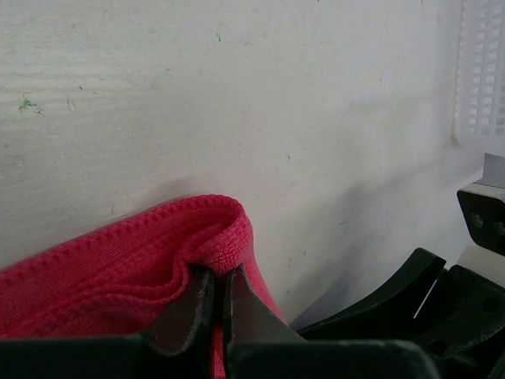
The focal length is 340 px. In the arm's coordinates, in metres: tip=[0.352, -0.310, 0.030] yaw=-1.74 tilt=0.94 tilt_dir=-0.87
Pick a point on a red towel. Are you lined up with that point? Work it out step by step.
Red towel: at (106, 281)
Spot straight below the gripper: (199, 255)
Error right in the picture ≈ -0.047 m
Error up in the picture ≈ 0.000 m
Picture right, in the arm's axes = (cos(yaw), sin(yaw)) = (cos(-1.74), sin(-1.74)) = (-0.168, -0.986)
Picture up, in the arm's axes = (-sin(yaw), cos(yaw)) = (0.986, -0.168)
Move = error right × picture right + error up × picture up = -0.047 × (-0.168, -0.986) + 0.000 × (0.986, -0.168) = (0.008, 0.046) m
New position = tip + move = (0.352, -0.310) + (0.008, 0.046) = (0.360, -0.264) m
Distance to move = √(0.008² + 0.046²) = 0.047 m
Lined up (within 0.02 m)? 0.047 ≥ 0.02, so no
